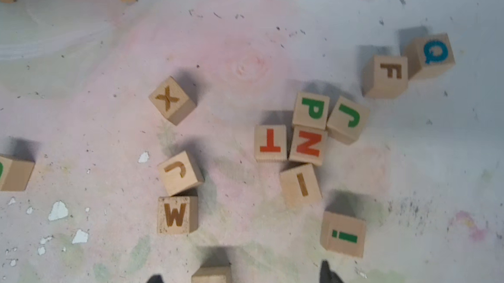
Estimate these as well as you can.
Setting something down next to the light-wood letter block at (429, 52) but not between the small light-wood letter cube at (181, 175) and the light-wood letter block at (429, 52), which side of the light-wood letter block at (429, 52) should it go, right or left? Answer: right
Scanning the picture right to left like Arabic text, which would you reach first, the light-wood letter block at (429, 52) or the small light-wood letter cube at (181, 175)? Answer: the light-wood letter block
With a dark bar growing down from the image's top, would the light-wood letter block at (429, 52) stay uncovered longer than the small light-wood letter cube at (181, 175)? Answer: no
